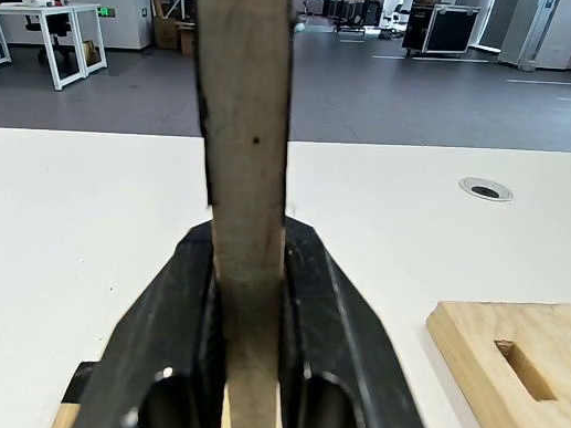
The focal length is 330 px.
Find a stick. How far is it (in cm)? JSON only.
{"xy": [244, 33], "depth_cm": 4.7}
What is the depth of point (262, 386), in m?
0.079
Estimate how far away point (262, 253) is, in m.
0.062
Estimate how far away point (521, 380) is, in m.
0.191
